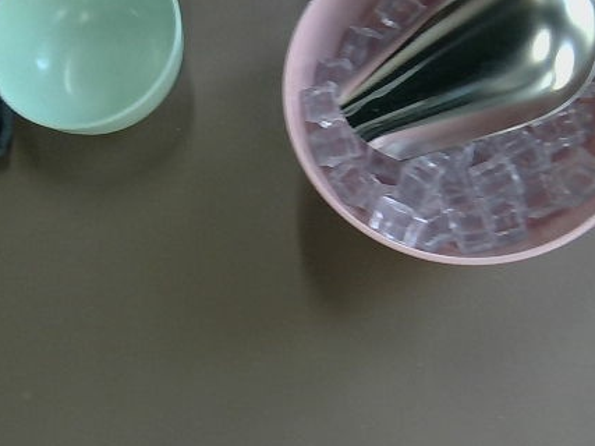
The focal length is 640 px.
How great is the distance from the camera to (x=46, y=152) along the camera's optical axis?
1.472ft

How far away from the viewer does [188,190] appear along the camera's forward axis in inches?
17.01

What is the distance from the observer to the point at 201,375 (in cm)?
40.2

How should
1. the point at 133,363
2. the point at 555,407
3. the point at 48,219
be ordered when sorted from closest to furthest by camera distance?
the point at 555,407
the point at 133,363
the point at 48,219

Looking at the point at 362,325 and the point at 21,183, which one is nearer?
the point at 362,325

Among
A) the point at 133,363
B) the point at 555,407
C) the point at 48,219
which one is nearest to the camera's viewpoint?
the point at 555,407

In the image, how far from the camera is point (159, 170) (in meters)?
0.438

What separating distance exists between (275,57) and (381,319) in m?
0.194

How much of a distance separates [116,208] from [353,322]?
0.175 m

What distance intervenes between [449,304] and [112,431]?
0.223 m

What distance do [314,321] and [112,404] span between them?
0.136 meters

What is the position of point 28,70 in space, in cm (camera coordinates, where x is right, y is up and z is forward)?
(-17.8, 10.1, 43.0)

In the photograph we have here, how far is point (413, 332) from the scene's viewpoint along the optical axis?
15.59 inches

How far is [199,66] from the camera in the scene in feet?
1.488

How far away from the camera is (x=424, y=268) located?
40.5 cm

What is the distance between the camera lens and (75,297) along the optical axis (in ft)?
1.385

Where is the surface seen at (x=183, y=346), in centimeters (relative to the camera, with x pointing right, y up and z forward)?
(-7.2, -7.8, 40.8)

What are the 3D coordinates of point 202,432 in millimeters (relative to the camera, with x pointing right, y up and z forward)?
(-58, -128, 394)

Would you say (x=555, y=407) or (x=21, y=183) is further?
(x=21, y=183)

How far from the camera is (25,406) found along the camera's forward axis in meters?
0.408

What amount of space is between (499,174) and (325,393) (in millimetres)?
167

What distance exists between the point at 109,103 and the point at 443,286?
254mm
